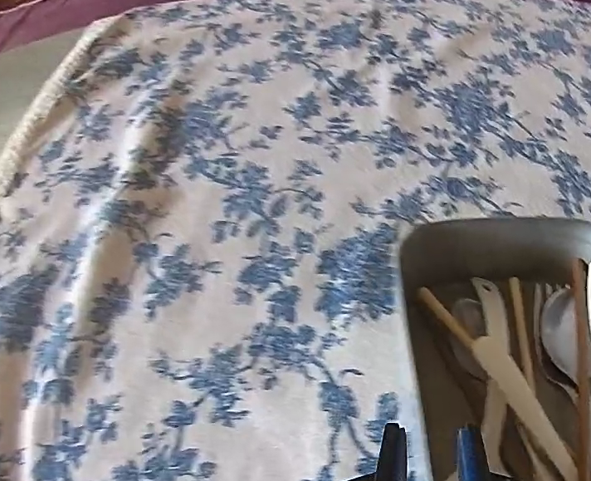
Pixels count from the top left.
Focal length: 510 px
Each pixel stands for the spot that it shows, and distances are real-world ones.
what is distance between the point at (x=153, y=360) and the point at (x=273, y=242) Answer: Measured in 3D, the distance from the point at (x=153, y=360) to the point at (x=273, y=242) is 4.0 inches.
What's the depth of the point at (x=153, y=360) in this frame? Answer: The point at (x=153, y=360) is at a depth of 10.8 inches.
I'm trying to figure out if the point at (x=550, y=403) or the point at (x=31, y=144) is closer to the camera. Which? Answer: When the point at (x=550, y=403) and the point at (x=31, y=144) are compared by distance to the camera, the closer is the point at (x=550, y=403).
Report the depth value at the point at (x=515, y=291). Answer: The point at (x=515, y=291) has a depth from the camera of 10.4 inches.
